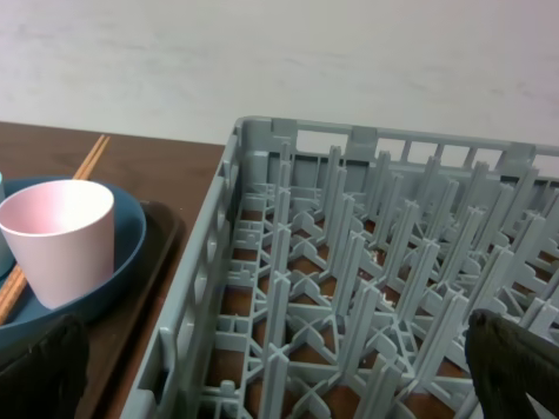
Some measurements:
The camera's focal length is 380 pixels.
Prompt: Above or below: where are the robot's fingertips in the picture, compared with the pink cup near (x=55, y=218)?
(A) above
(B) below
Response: (B) below

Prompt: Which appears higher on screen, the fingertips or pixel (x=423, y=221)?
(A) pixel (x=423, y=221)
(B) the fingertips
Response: (A) pixel (x=423, y=221)

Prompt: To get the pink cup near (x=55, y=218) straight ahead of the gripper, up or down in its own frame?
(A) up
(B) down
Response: (B) down

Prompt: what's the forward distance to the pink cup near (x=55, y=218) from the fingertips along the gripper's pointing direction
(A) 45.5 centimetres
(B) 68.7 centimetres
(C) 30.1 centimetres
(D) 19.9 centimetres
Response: (D) 19.9 centimetres

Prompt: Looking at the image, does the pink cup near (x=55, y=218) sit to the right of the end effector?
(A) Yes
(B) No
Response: (B) No

